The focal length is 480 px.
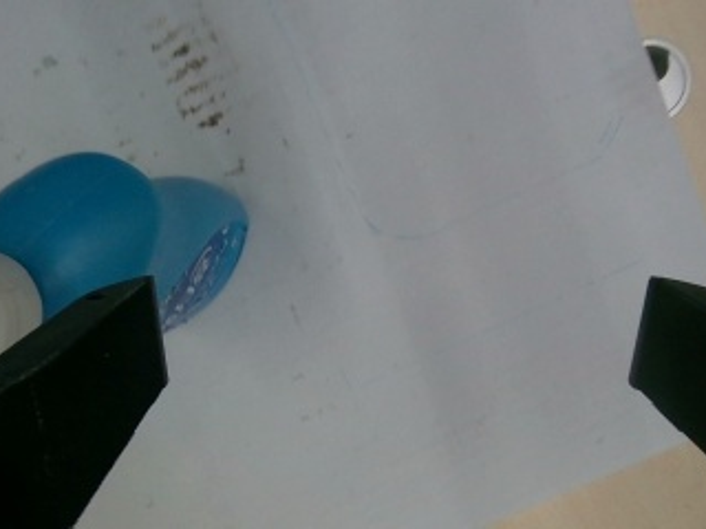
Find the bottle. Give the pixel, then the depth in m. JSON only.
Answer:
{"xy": [84, 232], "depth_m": 0.135}

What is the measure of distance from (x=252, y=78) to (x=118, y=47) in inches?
3.27

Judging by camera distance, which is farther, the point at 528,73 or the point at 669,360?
the point at 528,73

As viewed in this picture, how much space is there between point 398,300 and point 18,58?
0.274 m

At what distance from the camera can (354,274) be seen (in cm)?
30.2

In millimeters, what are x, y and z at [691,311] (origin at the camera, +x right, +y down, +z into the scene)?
(58, 8, 81)

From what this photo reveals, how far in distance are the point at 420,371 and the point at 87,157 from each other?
22.8 centimetres

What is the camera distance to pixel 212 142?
0.293 metres

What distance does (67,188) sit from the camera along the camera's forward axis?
137 millimetres

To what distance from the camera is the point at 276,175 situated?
11.64 inches

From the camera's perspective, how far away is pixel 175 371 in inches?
12.01

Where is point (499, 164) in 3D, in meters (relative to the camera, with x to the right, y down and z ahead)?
(0.091, -0.062, 0.298)

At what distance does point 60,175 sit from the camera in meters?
0.139

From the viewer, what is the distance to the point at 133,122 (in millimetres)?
291

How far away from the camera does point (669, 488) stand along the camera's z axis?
1.055ft

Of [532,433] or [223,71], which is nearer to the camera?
[223,71]

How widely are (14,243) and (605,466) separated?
1.144 feet
